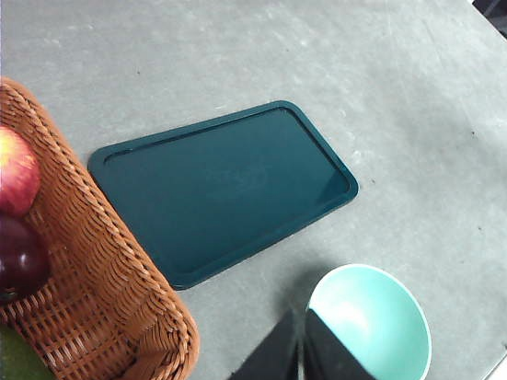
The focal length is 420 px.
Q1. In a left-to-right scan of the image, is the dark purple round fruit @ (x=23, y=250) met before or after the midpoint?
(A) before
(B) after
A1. A

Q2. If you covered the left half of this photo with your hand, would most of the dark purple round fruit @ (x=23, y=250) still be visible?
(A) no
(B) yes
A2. A

